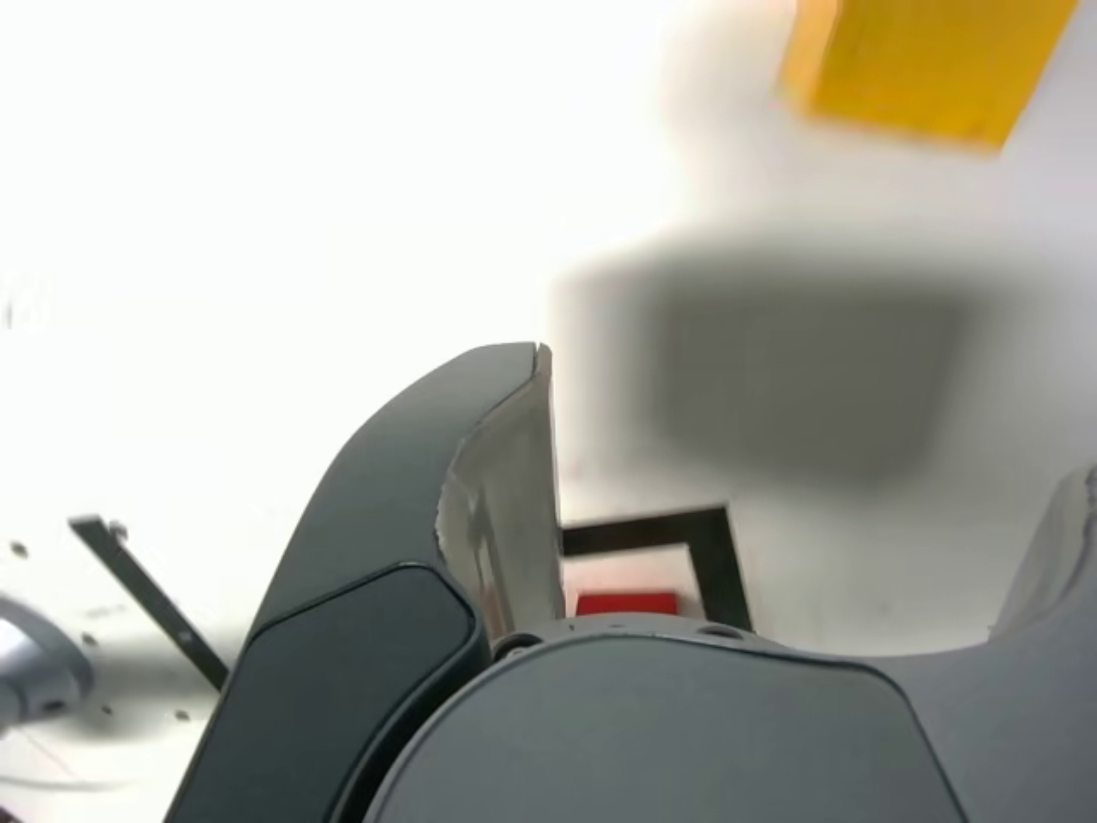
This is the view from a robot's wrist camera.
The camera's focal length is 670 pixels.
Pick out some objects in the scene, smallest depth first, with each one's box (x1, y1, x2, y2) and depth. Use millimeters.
- yellow block: [780, 0, 1076, 147], 126 mm
- red block: [576, 592, 679, 616], 271 mm

